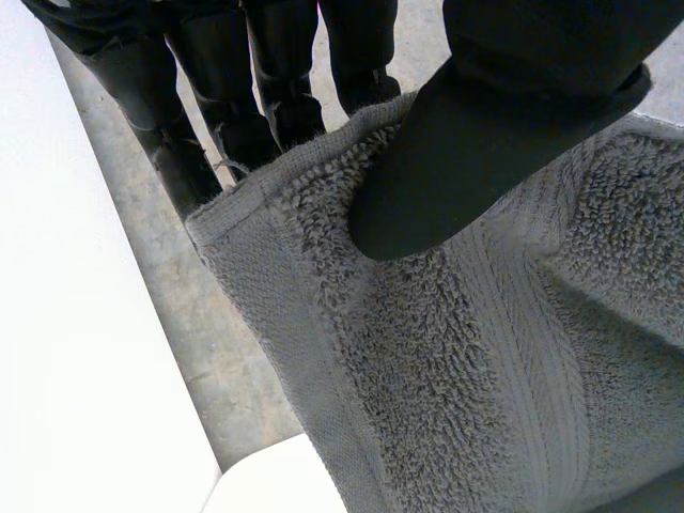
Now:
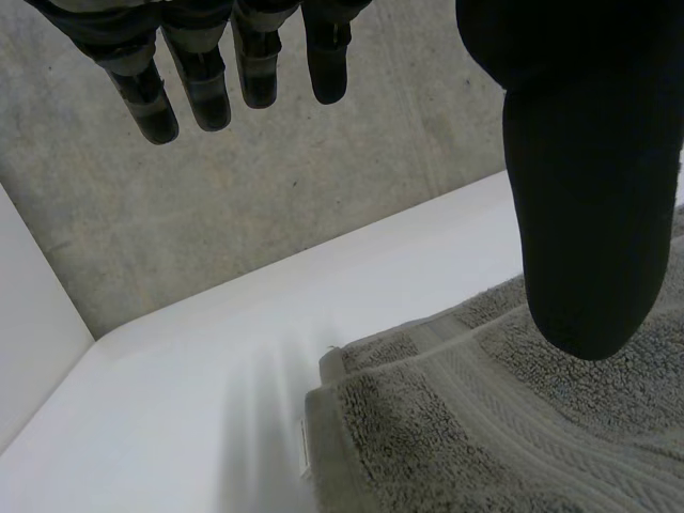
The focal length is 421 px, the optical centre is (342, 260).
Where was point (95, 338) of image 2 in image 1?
[222, 469]
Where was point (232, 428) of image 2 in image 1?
out of view
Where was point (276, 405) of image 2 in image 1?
out of view
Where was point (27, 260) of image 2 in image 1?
[174, 392]
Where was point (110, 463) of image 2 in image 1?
out of view
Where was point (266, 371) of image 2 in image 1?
out of view
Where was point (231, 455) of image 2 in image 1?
out of view
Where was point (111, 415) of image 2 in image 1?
out of view
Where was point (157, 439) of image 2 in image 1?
out of view
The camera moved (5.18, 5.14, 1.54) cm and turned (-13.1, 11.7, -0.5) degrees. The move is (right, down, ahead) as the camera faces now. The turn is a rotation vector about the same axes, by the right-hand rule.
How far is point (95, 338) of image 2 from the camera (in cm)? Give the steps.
In image 1: (222, 469)
Lens distortion: small
Without the rotation = (222, 469) rotated by (13.1, -11.7, 0.5) degrees = (135, 369)
Shift in x = 135 - 95 = 40 px
Pixels from centre = 135 - 342 = -207 px
Depth = (focal length * move right - pixels from centre * move ahead) / shift = (421 * 5.18 - (-207) * 1.54) / 40 = (2180.78 - (-318.78)) / 40 = 2499.56 / 40 = 62.5 cm
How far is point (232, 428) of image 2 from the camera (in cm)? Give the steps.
In image 1: out of view, so can't triangulate
Depth by eye ~ 30.3 cm
